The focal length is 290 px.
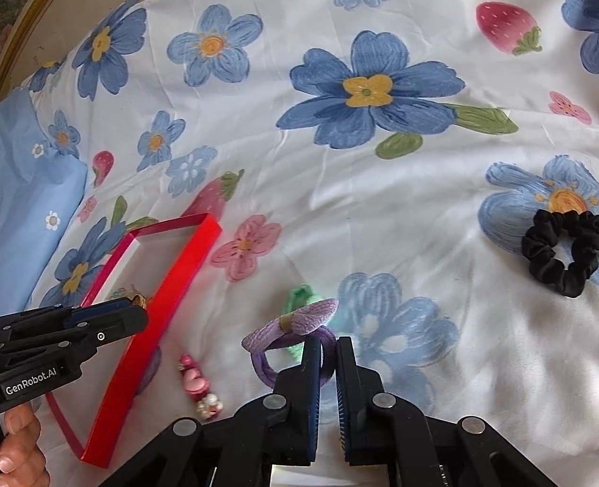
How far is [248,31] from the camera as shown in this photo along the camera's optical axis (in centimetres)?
40.7

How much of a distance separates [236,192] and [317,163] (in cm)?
10.7

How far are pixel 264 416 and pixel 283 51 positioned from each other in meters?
0.513

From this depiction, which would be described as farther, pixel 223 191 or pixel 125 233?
pixel 125 233

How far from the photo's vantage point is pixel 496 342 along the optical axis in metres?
0.136

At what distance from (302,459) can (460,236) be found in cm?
18.1

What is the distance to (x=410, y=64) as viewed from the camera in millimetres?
383

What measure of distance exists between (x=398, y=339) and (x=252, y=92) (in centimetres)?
46.8

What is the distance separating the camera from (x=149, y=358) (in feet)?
0.744

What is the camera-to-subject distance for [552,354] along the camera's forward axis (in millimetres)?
112

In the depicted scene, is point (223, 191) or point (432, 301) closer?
point (432, 301)

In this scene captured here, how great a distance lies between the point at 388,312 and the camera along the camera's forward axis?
0.591 ft

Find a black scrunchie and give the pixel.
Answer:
[563, 252]

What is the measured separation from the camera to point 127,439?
6.78 inches

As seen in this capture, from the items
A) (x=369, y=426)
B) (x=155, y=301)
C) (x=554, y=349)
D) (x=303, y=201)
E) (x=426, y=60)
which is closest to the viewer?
(x=369, y=426)

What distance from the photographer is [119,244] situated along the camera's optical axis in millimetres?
398

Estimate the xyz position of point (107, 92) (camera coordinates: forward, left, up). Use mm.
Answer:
(493, 441, 351)

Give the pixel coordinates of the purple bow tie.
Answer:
(290, 323)

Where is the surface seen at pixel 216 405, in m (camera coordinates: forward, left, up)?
(0.176, 0.061, -0.111)
